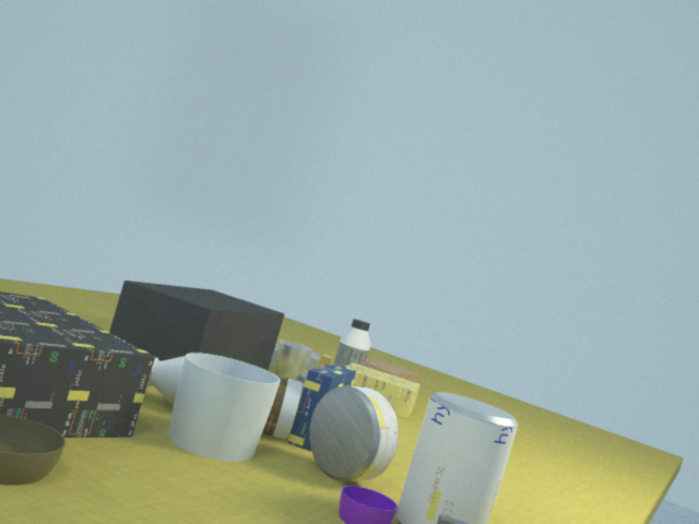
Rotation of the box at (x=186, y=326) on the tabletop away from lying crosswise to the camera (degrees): 71 degrees
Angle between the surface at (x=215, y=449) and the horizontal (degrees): 85 degrees
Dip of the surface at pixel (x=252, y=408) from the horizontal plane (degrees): 87 degrees
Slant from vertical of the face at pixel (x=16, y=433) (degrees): 13 degrees
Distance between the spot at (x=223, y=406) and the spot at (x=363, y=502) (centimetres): 14.1 cm
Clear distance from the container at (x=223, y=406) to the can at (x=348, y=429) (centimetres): 4.3 cm
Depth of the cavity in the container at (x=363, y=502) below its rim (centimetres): 1.5 cm
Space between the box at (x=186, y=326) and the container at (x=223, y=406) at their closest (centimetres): 13.1 cm
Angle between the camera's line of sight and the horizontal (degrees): 0 degrees
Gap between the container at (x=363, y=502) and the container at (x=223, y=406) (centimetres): 10.1 cm
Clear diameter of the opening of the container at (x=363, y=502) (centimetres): 4.4 cm
